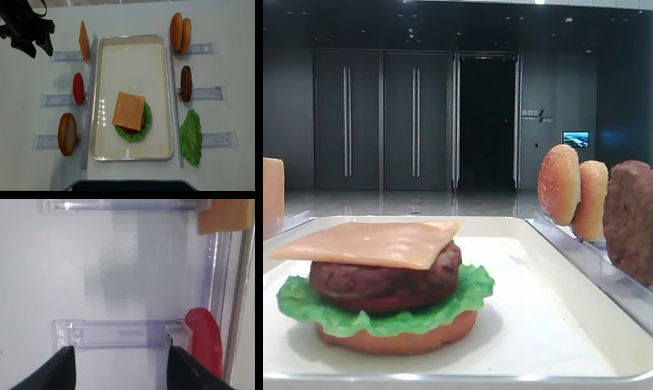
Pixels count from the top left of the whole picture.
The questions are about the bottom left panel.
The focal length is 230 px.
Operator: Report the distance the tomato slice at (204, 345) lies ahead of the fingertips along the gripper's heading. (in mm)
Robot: 72 millimetres or so.
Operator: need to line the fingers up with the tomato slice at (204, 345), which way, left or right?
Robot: Confirmed: right.
